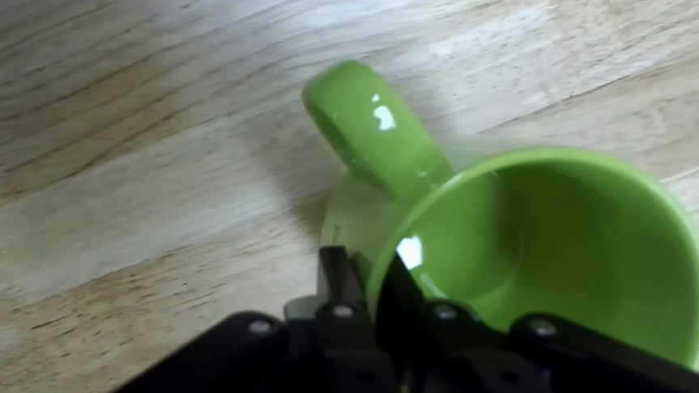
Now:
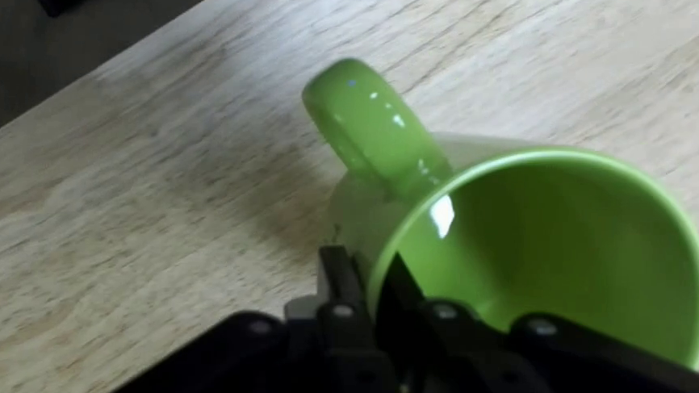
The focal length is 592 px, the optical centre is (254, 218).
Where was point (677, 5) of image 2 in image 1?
hidden
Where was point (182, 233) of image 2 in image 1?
out of view
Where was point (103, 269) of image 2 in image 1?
out of view
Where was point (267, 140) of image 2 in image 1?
out of view
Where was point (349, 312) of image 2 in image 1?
on the gripper
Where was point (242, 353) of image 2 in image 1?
on the gripper
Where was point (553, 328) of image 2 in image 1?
on the gripper
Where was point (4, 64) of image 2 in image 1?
out of view
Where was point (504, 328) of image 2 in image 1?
on the gripper
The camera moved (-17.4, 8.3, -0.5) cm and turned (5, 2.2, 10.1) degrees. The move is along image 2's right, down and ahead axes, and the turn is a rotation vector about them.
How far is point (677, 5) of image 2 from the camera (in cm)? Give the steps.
Same point in image 1: hidden, so can't triangulate
Estimated depth ≈ 28.6 cm
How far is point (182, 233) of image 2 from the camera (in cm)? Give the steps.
Same point in image 1: out of view, so can't triangulate
Estimated depth ≈ 29.3 cm
